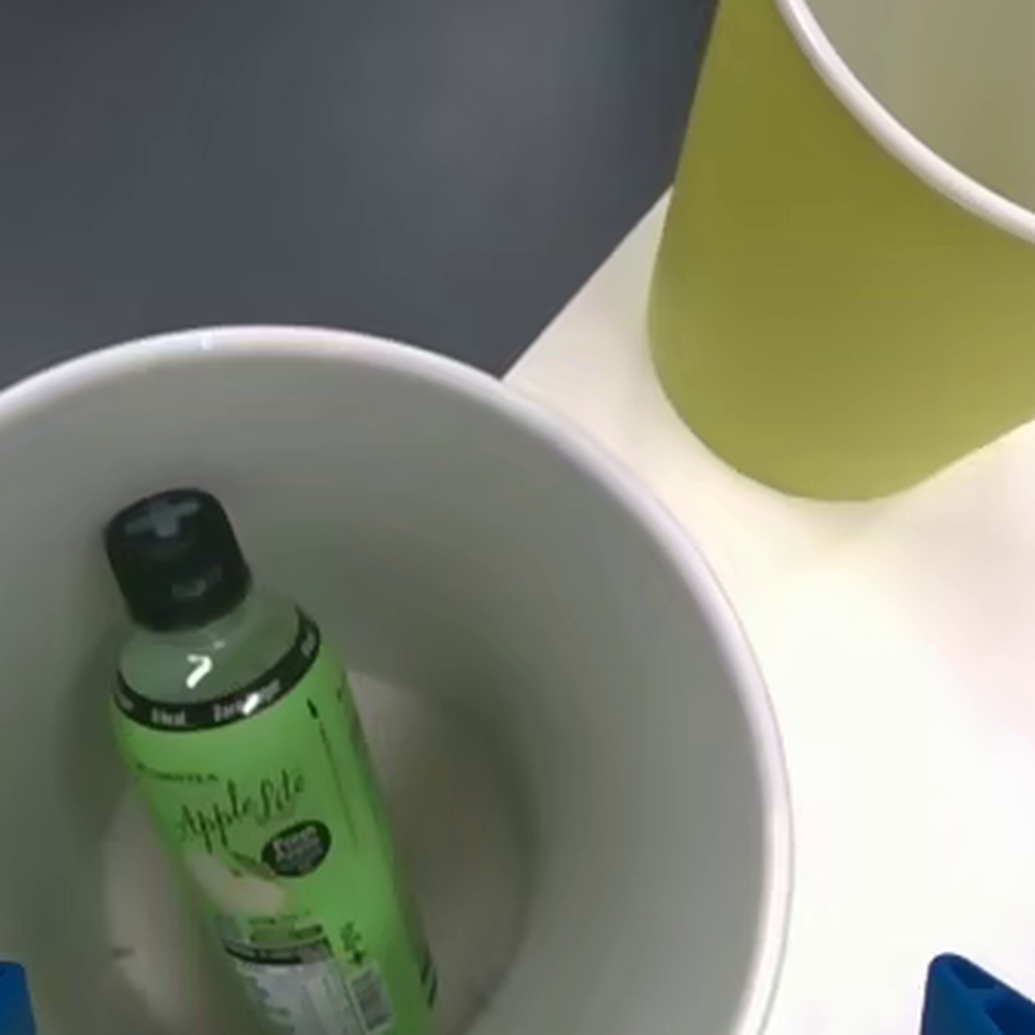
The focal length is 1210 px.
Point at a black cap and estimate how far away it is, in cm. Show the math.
Position in the image: (176, 560)
Endpoints: (150, 495), (200, 621)
Apparent size = sqrt((200 - 150)^2 + (621 - 495)^2) = 136 px
True size ≈ 3.3 cm
Depth = focal length * true size / apparent size = 1210 * 3.3 / 136 = 29.4 cm
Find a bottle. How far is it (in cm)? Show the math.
Position in the image: (238, 729)
Endpoints: (165, 834), (360, 737)
Apparent size = sqrt((360 - 165)^2 + (834 - 737)^2) = 218 px
True size ≈ 5.8 cm
Depth = focal length * true size / apparent size = 1210 * 5.8 / 218 = 32.2 cm
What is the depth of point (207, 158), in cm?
137.8
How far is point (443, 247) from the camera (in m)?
1.383
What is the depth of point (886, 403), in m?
0.400
